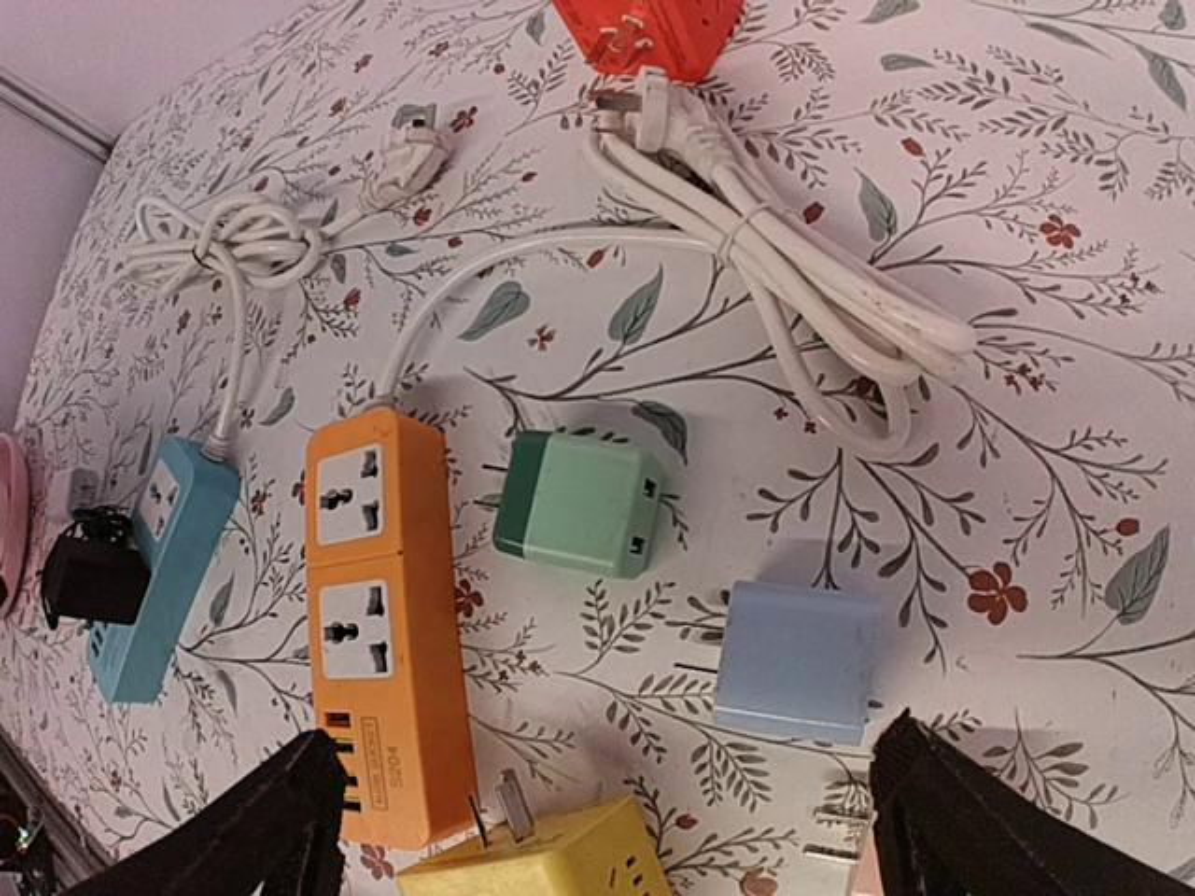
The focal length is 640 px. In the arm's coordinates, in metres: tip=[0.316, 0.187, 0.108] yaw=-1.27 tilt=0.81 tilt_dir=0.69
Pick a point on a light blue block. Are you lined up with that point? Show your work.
Light blue block: at (803, 658)
Where the gripper would land, going straight down: (709, 711)
Error right in the picture: about 0.026 m
Error up in the picture: about 0.013 m
Picture right, in the arm's axes = (cos(yaw), sin(yaw)) = (cos(-1.27), sin(-1.27)) = (0.296, -0.955)
Picture up, in the arm's axes = (-sin(yaw), cos(yaw)) = (0.955, 0.296)
Move = error right * picture right + error up * picture up = 0.026 * (0.296, -0.955) + 0.013 * (0.955, 0.296) = (0.020, -0.021) m
Goal = tip + move = (0.316, 0.187) + (0.020, -0.021) = (0.336, 0.166) m
Distance to move = sqrt(0.020^2 + (-0.021)^2) = 0.029 m
Lined up (within 0.02 m)? 0.029 >= 0.02, so no
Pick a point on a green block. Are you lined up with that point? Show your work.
Green block: at (583, 501)
Where the gripper would land, going straight down: (709, 711)
Error right in the picture: about -0.035 m
Error up in the picture: about 0.061 m
Picture right, in the arm's axes = (cos(yaw), sin(yaw)) = (cos(-1.27), sin(-1.27)) = (0.296, -0.955)
Picture up, in the arm's axes = (-sin(yaw), cos(yaw)) = (0.955, 0.296)
Move = error right * picture right + error up * picture up = -0.035 * (0.296, -0.955) + 0.061 * (0.955, 0.296) = (0.048, 0.051) m
Goal = tip + move = (0.316, 0.187) + (0.048, 0.051) = (0.364, 0.238) m
Distance to move = sqrt(0.048^2 + 0.051^2) = 0.070 m
Lined up (within 0.02 m)? 0.070 >= 0.02, so no
